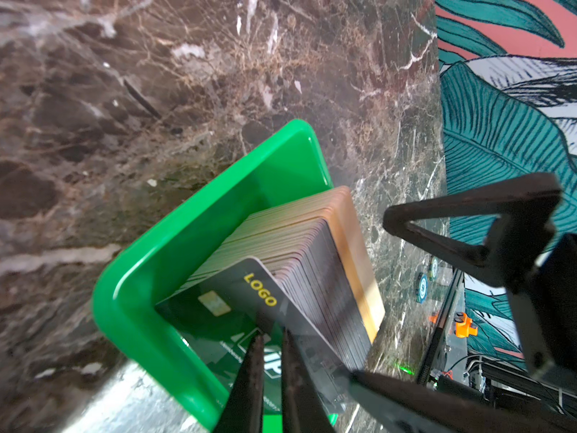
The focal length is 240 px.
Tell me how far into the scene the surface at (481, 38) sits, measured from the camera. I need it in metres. 0.415
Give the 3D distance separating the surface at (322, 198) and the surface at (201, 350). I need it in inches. 3.3
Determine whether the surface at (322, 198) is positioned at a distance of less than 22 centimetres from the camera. yep
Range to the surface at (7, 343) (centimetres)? 6.8
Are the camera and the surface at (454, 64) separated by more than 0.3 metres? yep
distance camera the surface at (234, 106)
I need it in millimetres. 122
